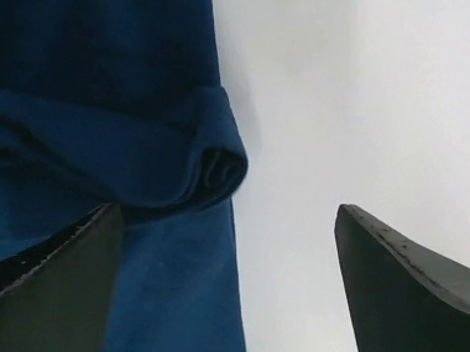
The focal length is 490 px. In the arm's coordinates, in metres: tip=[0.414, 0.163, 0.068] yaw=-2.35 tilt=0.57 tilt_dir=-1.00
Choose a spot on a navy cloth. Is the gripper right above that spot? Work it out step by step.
Navy cloth: pixel (24, 63)
Where the gripper would land: (218, 180)
Offset right in the image: about -0.061 m
Offset up in the image: about 0.042 m
Image right, in the arm's axes = (cos(yaw), sin(yaw)) = (cos(-2.35), sin(-2.35)) = (-0.703, -0.711)
Image up, in the arm's axes = (-sin(yaw), cos(yaw)) = (0.711, -0.703)
Move = offset right * image right + offset up * image up = -0.061 * (-0.703, -0.711) + 0.042 * (0.711, -0.703) = (0.073, 0.014) m
Target = tip + move = (0.414, 0.163) + (0.073, 0.014) = (0.487, 0.177) m
Length of the move = sqrt(0.073^2 + 0.014^2) = 0.074 m
Lined up (within 0.02 m)? 0.074 >= 0.02, so no
